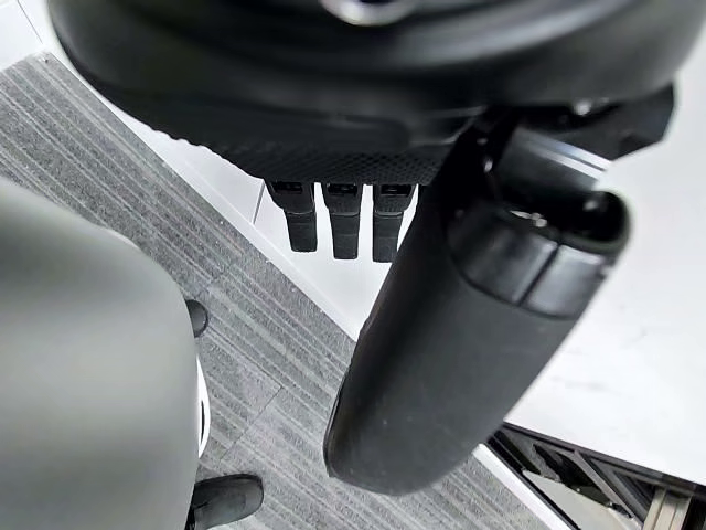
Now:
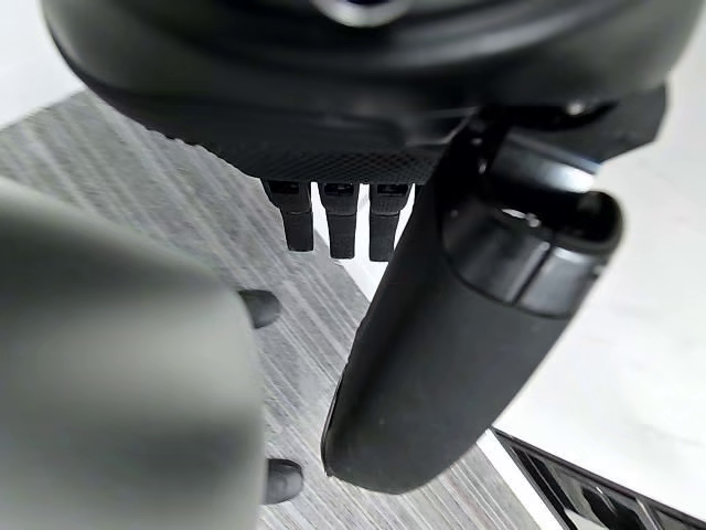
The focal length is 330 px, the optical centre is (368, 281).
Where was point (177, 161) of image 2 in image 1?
[67, 174]
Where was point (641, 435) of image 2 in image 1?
[558, 388]
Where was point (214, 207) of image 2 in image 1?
[118, 218]
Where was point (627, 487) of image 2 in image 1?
[568, 442]
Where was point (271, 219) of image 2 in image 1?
[187, 224]
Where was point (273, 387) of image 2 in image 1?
[215, 401]
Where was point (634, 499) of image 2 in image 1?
[573, 451]
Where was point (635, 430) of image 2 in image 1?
[552, 383]
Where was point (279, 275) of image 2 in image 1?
[205, 283]
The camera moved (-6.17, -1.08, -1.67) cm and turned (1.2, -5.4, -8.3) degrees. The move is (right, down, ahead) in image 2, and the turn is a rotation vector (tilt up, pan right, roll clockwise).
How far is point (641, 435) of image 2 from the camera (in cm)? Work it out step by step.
In image 1: (558, 388)
Lens distortion: small
Without the rotation = (558, 388) rotated by (-1.2, 5.4, 8.3) degrees = (584, 433)
Shift in x = 584 - 641 = -57 px
Pixels from centre = 584 - 368 = 216 px
Depth = (focal length * move right - pixels from centre * move ahead) / shift = (330 * (-6.17) - 216 * (-1.67)) / (-57) = (-2036.1 - (-360.72)) / (-57) = -1675.38 / (-57) = 29.4 cm
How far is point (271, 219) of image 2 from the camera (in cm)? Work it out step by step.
In image 1: (187, 224)
Lens distortion: small
Without the rotation = (187, 224) rotated by (-1.2, 5.4, 8.3) degrees = (235, 211)
Shift in x = 235 - 271 = -36 px
Pixels from centre = 235 - 368 = -133 px
Depth = (focal length * move right - pixels from centre * move ahead) / shift = (330 * (-6.17) - (-133) * (-1.67)) / (-36) = (-2036.1 - 222.11) / (-36) = -2258.21 / (-36) = 62.7 cm
